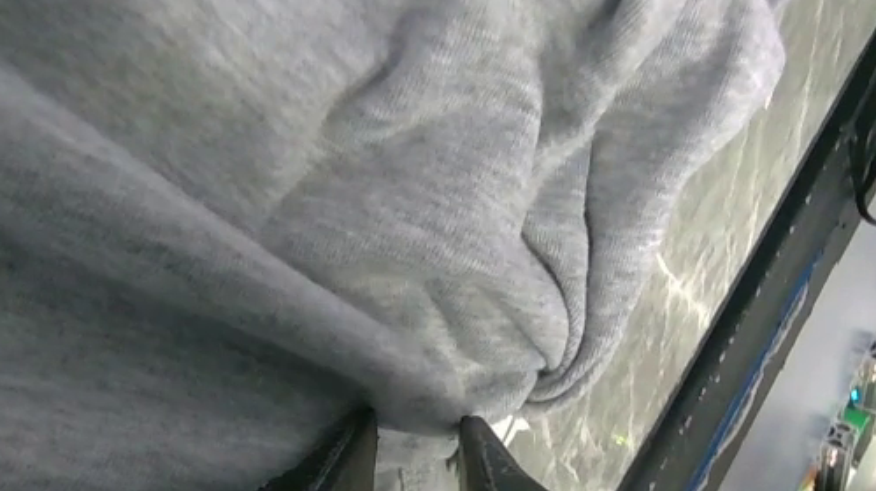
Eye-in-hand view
Query: Which way is the cloth @ [230, 185], left or right of the gripper jaws?
Result: left
